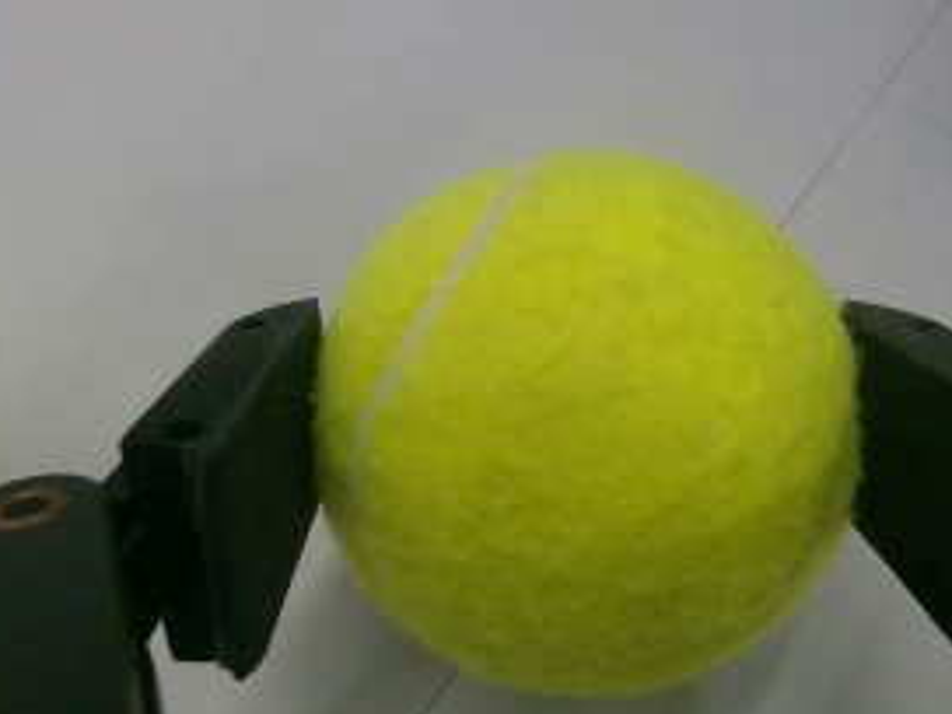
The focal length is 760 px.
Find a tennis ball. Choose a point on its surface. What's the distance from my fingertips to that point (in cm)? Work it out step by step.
Where the fingertips would meet: at (561, 387), depth ~ 10.8 cm
Tennis ball: at (586, 411), depth ~ 7.7 cm
Forward = object depth - fingertip depth = 7.7 - 10.8 = -3.1 cm
Right of the fingertips ~ 0.1 cm
Down from the fingertips ~ 0.4 cm
Straight-line distance = sqrt(forward**2 + right**2 + down**2) = sqrt((-3.1)**2 + 0.1**2 + 0.4**2) = 3.1 cm
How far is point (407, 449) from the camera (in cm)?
8.2
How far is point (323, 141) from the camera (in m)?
0.155
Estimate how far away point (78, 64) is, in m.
0.159
